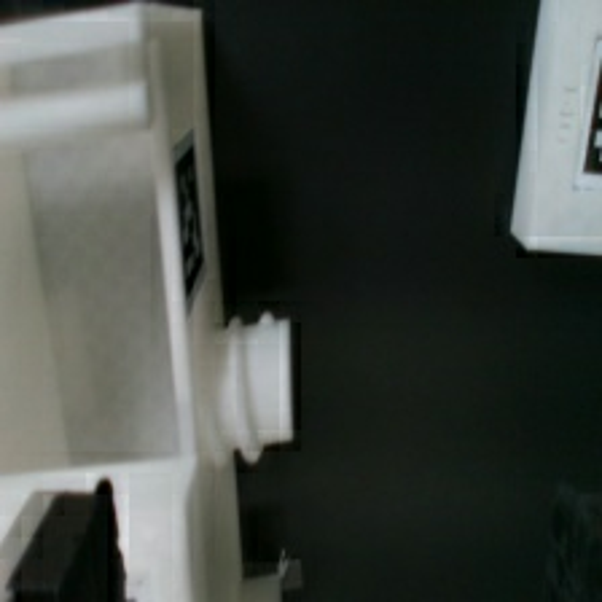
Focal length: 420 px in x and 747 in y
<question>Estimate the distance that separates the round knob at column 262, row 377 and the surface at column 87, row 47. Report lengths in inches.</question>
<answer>Approximately 2.4 in.</answer>
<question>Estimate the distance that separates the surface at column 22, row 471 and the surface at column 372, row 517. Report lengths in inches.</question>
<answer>Approximately 5.0 in.</answer>
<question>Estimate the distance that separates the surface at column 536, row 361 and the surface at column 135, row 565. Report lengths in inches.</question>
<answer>Approximately 5.6 in.</answer>
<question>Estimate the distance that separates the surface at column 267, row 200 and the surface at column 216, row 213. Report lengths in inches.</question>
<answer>Approximately 0.7 in.</answer>
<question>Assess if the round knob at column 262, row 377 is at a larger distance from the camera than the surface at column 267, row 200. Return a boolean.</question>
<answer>false</answer>
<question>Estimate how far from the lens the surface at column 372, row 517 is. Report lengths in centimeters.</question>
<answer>The depth is 17.3 cm.</answer>
